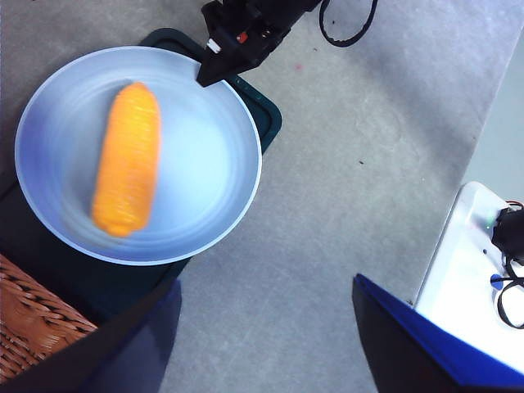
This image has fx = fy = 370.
Query: If I'm looking through this camera, how far away is the corn? Answer in cm.
Result: About 30.0 cm.
Query: How long would the corn be if I held it up to a ruler? Answer in cm.
Result: About 14.0 cm.
Query: Quick one: depth of the brown wicker basket? Answer in cm.
Result: About 26.2 cm.
